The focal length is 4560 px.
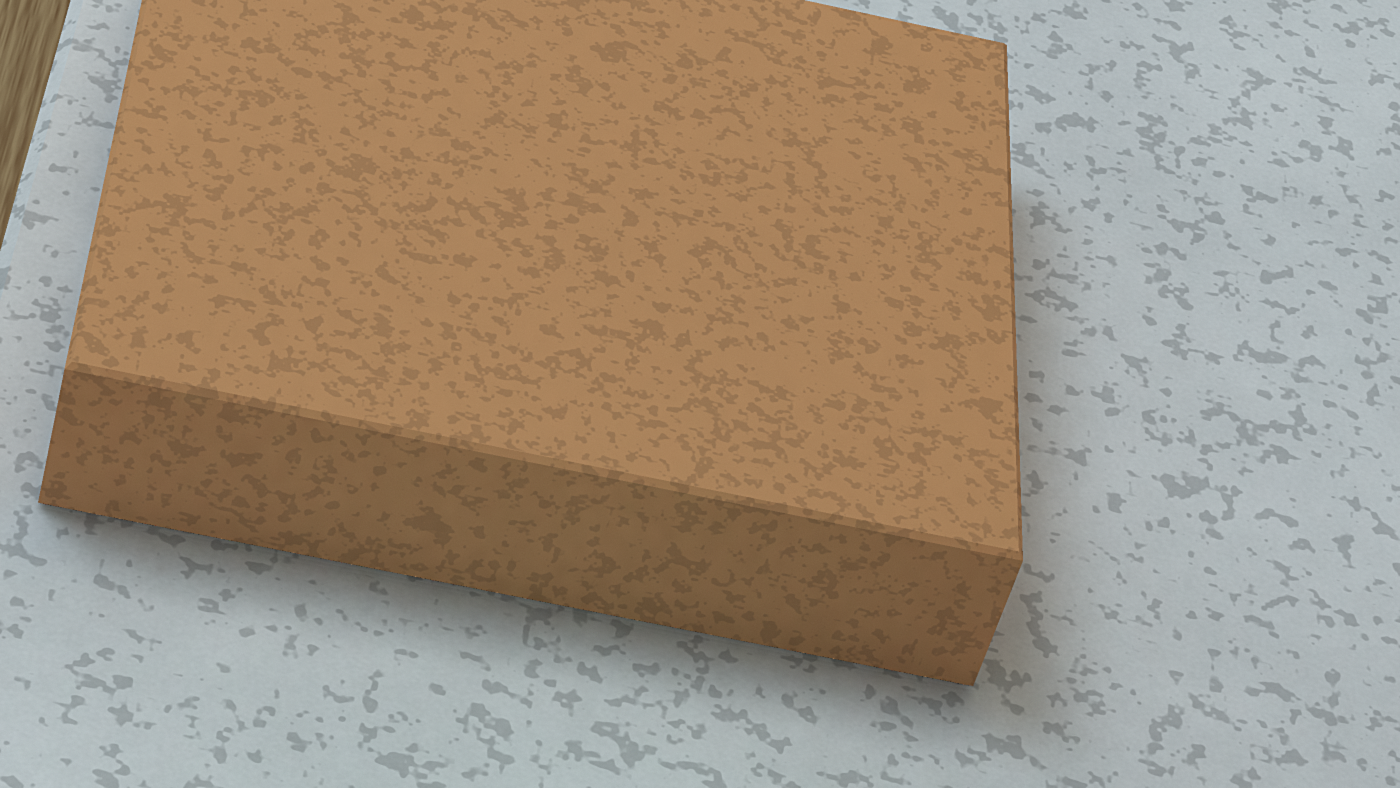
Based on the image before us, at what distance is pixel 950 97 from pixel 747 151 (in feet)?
0.126

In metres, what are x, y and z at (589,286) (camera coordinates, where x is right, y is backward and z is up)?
(-0.015, -0.628, 0.015)

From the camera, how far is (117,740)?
58.1cm

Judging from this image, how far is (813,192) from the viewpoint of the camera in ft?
2.151

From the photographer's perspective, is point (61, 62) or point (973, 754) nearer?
point (973, 754)

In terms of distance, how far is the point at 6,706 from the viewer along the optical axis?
580 mm

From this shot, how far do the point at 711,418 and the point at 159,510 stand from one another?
0.246ft

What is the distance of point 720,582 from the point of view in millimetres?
613

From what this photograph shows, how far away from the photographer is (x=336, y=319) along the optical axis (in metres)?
0.611

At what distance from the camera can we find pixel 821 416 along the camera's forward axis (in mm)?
620

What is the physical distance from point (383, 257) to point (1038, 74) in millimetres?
153

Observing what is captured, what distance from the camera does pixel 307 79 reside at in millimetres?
647

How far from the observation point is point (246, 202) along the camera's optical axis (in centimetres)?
62.4

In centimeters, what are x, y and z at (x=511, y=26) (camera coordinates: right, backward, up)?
(-2.8, -66.8, 5.4)

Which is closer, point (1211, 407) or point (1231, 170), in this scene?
point (1211, 407)

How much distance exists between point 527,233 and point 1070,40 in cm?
14.4

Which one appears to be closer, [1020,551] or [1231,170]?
[1020,551]
